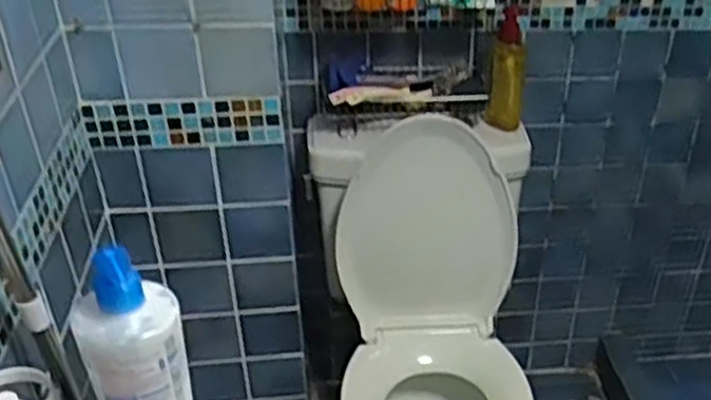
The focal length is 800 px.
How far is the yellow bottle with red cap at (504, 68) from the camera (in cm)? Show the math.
Endpoints: (513, 4), (501, 130)
Actual size ~ 24.0 cm
Apparent size = sqrt((513 - 501)**2 + (130 - 4)**2) = 127 px
Depth = focal length * actual size / apparent size = 800 * 24.0 / 127 = 151.2 cm
